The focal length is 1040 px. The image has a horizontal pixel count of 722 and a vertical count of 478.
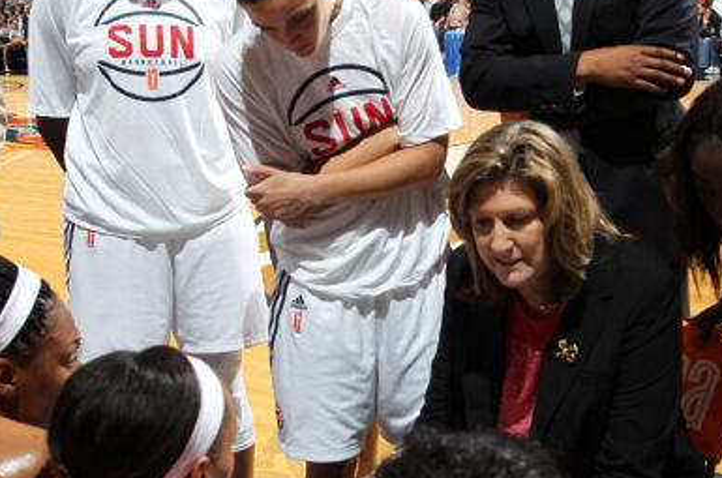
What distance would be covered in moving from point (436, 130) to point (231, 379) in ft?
3.48

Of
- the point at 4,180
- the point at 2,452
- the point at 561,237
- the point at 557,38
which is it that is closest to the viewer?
the point at 2,452

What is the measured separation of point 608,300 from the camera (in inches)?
86.2

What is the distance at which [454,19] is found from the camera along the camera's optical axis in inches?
671

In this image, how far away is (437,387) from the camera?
94.1 inches

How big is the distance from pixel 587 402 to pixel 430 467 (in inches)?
36.5

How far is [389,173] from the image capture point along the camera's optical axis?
2.63m

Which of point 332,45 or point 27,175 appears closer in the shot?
point 332,45

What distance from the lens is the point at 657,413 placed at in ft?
7.00

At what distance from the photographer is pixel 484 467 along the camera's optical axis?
131 centimetres

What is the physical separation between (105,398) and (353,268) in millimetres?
1189

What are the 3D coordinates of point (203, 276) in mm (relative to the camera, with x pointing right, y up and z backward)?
(-456, -109, -3061)

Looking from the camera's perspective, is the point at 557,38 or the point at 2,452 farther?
the point at 557,38

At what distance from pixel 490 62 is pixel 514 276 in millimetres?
725

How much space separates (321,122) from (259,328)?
2.56 feet

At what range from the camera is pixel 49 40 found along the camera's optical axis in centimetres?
303

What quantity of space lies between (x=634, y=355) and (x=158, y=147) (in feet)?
4.91

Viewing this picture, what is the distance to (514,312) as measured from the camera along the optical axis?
7.64ft

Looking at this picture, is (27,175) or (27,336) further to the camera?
(27,175)

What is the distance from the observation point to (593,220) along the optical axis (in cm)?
224

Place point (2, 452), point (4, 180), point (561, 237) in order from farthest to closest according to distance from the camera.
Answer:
point (4, 180) > point (561, 237) > point (2, 452)

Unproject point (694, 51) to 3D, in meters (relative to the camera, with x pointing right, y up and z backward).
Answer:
(0.83, 0.47, -2.55)

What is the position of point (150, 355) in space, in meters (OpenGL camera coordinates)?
(-0.34, -0.19, -1.70)
